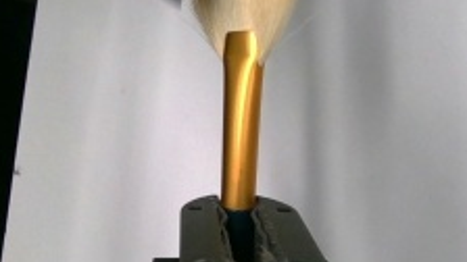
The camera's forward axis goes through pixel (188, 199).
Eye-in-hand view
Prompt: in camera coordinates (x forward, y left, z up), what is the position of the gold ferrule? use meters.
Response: [0.088, -0.010, 0.025]

